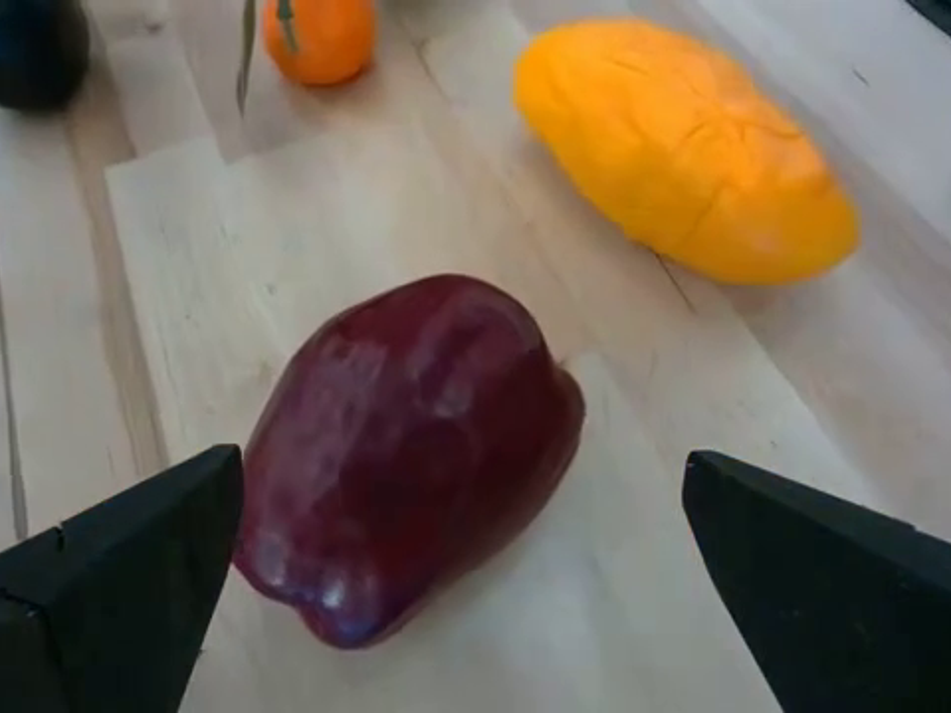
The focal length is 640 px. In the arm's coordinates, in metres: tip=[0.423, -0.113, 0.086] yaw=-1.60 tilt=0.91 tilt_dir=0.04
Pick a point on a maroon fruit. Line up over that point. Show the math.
Maroon fruit: at (413, 444)
Where the gripper would land: (468, 512)
Gap right in the picture ≈ -0.010 m
Gap up in the picture ≈ 0.012 m
Picture right, in the arm's axes = (cos(yaw), sin(yaw)) = (cos(-1.60), sin(-1.60)) = (-0.029, -1.000)
Picture up, in the arm's axes = (-sin(yaw), cos(yaw)) = (1.000, -0.029)
Move = gap right × picture right + gap up × picture up = -0.010 × (-0.029, -1.000) + 0.012 × (1.000, -0.029) = (0.012, 0.010) m
Goal = tip + move = (0.423, -0.113) + (0.012, 0.010) = (0.435, -0.103) m
Length of the move = √(0.012² + 0.010²) = 0.016 m
Lined up to begin with (within 0.02 m)? 0.016 < 0.02, so yes
